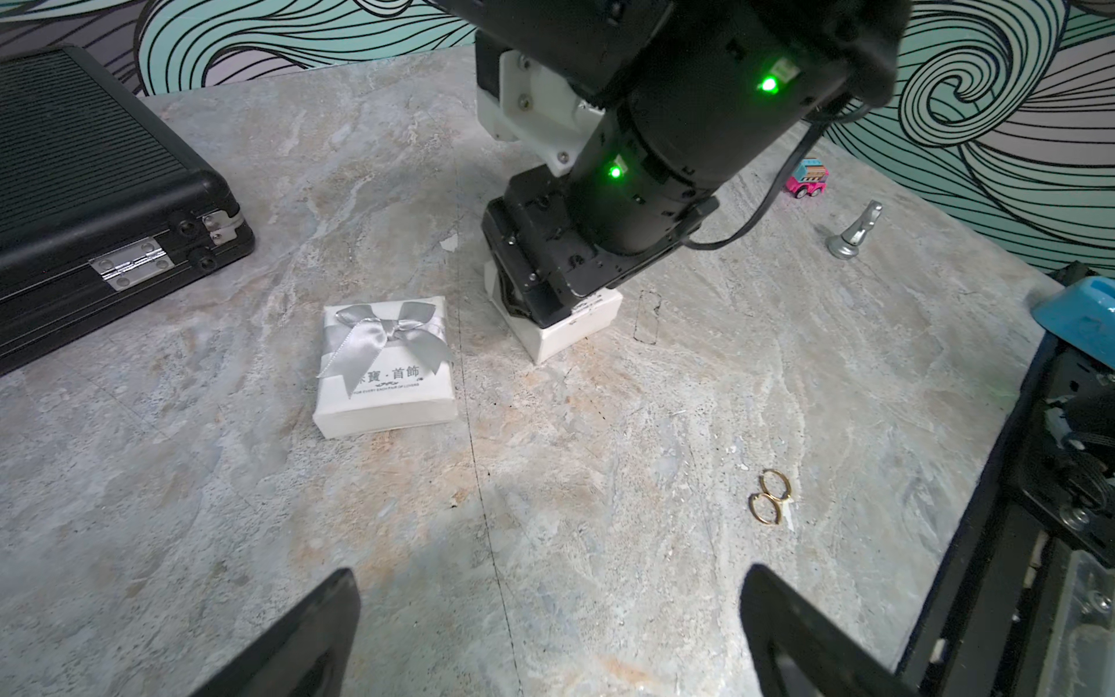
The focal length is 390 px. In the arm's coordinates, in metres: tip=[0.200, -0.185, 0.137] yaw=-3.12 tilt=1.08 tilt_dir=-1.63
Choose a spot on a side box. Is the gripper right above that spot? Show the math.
Side box: at (386, 368)
Spot straight below the gripper: (516, 613)
Error right in the picture ≈ -0.082 m
Error up in the picture ≈ 0.109 m
Picture right, in the arm's axes = (cos(yaw), sin(yaw)) = (cos(-3.12), sin(-3.12)) = (-1.000, -0.022)
Picture up, in the arm's axes = (-sin(yaw), cos(yaw)) = (0.022, -1.000)
Move = error right × picture right + error up × picture up = -0.082 × (-1.000, -0.022) + 0.109 × (0.022, -1.000) = (0.084, -0.107) m
New position = tip + move = (0.200, -0.185) + (0.084, -0.107) = (0.284, -0.292) m
Length of the move = √(0.084² + (-0.107)²) = 0.136 m
Lined up (within 0.02 m)? 0.136 ≥ 0.02, so no
